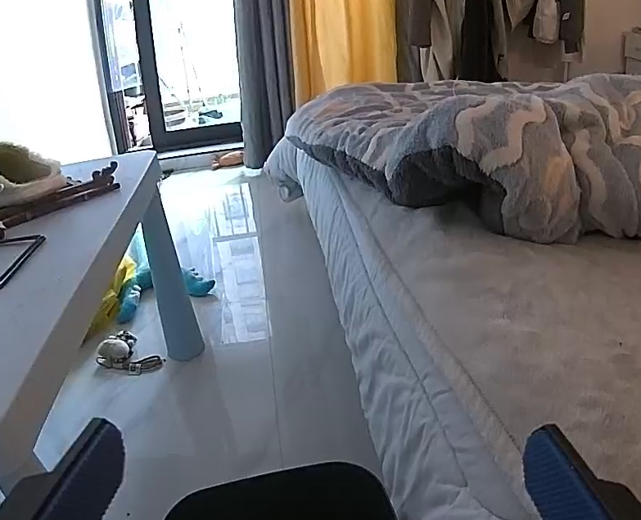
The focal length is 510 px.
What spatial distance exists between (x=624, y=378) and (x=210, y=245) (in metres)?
1.381

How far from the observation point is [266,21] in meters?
1.878

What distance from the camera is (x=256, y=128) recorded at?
207.7 centimetres

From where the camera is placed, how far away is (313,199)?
115.2 centimetres

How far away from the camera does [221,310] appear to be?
123.7cm

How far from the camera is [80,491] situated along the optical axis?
0.267 feet

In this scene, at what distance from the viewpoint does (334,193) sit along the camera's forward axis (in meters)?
0.921

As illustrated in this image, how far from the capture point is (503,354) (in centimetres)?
35.9

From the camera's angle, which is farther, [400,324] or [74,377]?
[74,377]

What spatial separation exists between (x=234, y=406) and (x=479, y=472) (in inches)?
27.76

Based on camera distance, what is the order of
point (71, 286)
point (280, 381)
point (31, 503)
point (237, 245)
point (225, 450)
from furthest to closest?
1. point (237, 245)
2. point (280, 381)
3. point (225, 450)
4. point (71, 286)
5. point (31, 503)

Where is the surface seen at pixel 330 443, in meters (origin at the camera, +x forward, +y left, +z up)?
(0.840, -0.017, -0.321)

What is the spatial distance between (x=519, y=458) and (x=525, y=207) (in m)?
0.291

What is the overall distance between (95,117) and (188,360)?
60.68 inches

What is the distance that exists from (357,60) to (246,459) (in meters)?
1.666

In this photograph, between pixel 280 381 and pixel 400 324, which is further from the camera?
pixel 280 381

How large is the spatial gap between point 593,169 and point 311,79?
1.662 meters

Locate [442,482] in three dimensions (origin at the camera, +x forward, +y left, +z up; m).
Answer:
(0.345, -0.092, -0.167)

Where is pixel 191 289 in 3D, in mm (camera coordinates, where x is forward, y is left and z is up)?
(1304, 340, -75)

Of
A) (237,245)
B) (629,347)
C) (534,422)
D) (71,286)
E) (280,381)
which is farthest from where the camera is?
(237,245)

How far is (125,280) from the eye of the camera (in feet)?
4.271

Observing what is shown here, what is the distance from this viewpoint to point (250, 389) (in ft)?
3.223

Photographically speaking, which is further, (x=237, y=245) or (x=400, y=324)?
(x=237, y=245)
